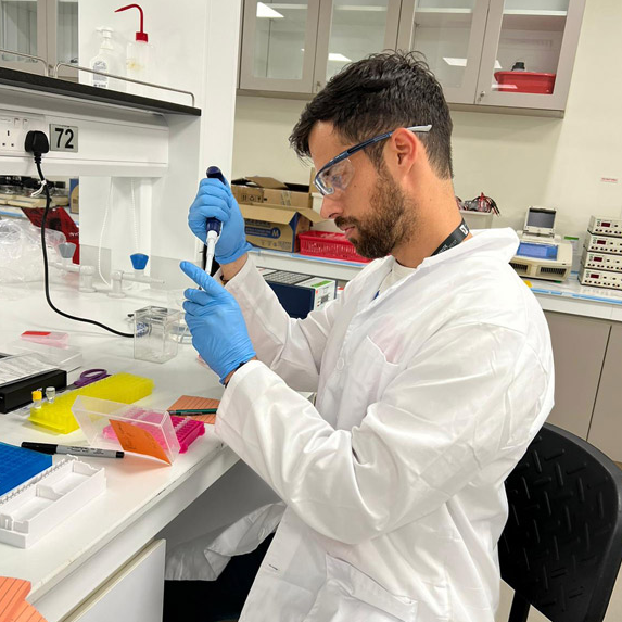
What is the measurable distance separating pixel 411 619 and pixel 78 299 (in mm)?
1233

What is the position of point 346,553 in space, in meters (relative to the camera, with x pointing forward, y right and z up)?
(0.89, 0.05, -0.37)

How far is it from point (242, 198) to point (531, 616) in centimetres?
226

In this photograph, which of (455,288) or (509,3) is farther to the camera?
(509,3)

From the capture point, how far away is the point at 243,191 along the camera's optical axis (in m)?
3.06

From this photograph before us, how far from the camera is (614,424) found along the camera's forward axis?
259 centimetres

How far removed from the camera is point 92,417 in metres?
0.89

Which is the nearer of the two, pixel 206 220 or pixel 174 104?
pixel 206 220

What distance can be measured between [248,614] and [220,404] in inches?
13.4

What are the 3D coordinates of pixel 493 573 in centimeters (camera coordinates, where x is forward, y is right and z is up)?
(93, 29, -42)

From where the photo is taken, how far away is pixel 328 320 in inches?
51.9

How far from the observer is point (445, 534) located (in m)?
0.86

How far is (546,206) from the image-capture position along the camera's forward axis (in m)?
3.13

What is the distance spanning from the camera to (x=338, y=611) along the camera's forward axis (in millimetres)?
859

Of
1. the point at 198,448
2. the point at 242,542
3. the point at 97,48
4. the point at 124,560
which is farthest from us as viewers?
the point at 97,48

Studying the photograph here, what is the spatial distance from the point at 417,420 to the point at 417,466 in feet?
0.20

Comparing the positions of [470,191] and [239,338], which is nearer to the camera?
[239,338]

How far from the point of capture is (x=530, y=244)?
2746mm

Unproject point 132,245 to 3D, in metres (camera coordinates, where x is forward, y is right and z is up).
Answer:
(1.79, -0.55, 0.20)

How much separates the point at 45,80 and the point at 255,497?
0.98 metres

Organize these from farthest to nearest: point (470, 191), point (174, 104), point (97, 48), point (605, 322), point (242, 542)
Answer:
point (470, 191)
point (605, 322)
point (97, 48)
point (174, 104)
point (242, 542)

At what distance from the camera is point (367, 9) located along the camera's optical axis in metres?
2.98

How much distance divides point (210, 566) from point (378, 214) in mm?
762
